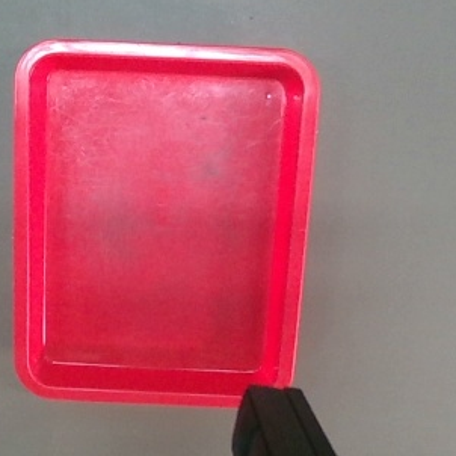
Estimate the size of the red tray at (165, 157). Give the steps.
Real size ≈ 33.2 cm
Edge pixels: (154, 403), (169, 45)
Size in the image = √((169 - 154)² + (403 - 45)²) = 358 px
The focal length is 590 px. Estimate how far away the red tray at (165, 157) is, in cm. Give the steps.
Depth = focal length × real size / size in the image = 590 × 33.2 / 358 = 54.7 cm
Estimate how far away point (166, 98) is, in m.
0.54
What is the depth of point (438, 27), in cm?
52.0
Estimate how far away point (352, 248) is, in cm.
55.7
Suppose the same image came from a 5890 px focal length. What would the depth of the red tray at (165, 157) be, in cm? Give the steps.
Depth = focal length × real size / size in the image = 5890 × 33.2 / 358 = 546.2 cm
